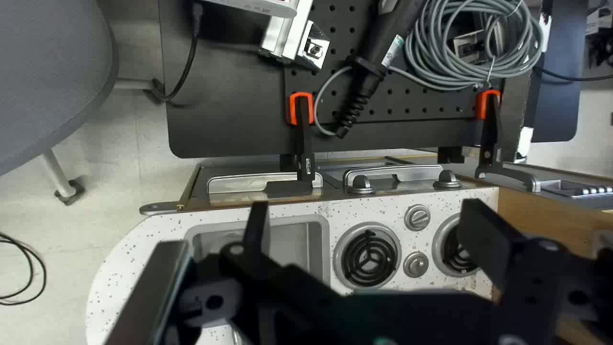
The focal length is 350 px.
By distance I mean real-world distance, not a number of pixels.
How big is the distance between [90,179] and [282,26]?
0.936m

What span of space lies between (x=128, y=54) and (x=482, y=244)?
111.7 centimetres

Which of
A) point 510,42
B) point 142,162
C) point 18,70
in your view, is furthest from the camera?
point 142,162

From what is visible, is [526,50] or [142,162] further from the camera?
[142,162]

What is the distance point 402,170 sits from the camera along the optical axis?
0.781 m

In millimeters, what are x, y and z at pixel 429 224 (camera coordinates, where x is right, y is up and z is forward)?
(235, -100, 667)

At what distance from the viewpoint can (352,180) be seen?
0.739 metres

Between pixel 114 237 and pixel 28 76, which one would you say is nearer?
pixel 28 76

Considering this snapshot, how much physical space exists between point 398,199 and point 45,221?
103.8 cm

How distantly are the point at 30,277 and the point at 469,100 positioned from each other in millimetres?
1285

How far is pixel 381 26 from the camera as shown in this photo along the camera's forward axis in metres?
0.420

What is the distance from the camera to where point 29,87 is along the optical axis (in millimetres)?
585

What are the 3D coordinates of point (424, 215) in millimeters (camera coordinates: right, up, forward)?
(223, -81, 661)

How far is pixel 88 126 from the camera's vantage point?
1.035m

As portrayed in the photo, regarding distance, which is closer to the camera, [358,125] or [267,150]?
[267,150]

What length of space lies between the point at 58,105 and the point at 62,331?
2.883 ft

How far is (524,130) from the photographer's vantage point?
1.885 ft

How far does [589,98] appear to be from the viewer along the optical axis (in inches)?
61.13

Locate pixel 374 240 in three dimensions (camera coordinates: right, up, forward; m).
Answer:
(0.124, -0.124, 0.636)

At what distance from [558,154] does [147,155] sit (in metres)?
1.679

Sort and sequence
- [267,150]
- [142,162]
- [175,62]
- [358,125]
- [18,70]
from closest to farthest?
[175,62]
[267,150]
[358,125]
[18,70]
[142,162]

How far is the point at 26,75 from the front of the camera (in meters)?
0.582

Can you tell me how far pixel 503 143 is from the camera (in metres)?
0.564
